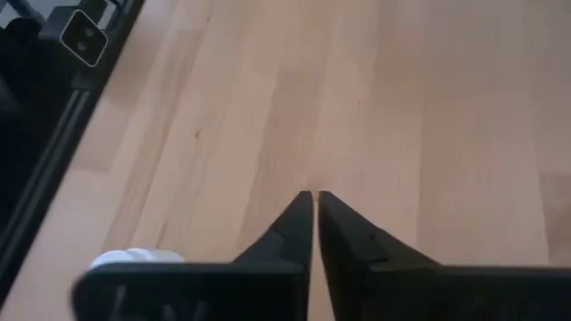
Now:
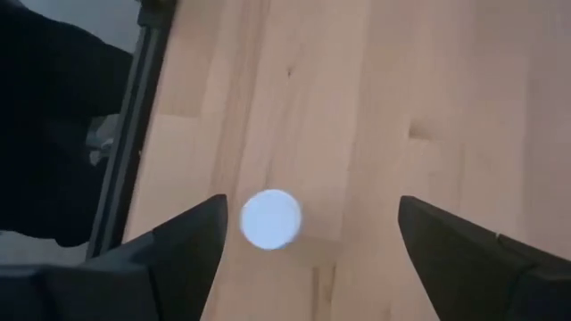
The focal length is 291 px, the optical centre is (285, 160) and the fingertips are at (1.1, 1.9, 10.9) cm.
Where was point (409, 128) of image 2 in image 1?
[305, 185]
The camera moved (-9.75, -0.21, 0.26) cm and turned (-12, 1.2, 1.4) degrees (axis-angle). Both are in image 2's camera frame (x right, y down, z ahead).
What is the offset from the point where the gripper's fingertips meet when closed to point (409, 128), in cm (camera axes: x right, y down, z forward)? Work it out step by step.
In image 1: (305, 185)
Lens distortion: small
Corrected for the turn = (305, 185) rotated by (12, -1.2, -1.4) degrees = (299, 123)
Parallax in x = 299 - 409 = -110 px
Pixels from centre = 299 - 285 = 14 px
Depth = (focal length · move right - pixels from centre · move ahead) / parallax = (291 · (-9.75) - 14 · 0.26) / (-110) = (-2837.25 - 3.64) / (-110) = -2840.89 / (-110) = 25.8 cm
Right of the camera = (x - centre x) · depth / focal length = (409 - 285) · 25.8 / 291 = 11.0 cm
Down from the camera = (y - centre y) · depth / focal length = (128 - 160) · 25.8 / 291 = -2.8 cm
Offset = (right, down, depth) - fingertips = (11.0, -2.8, 25.8) - (1.1, 1.9, 10.9) = (9.9, -4.7, 14.9) cm
Between the fingers? no
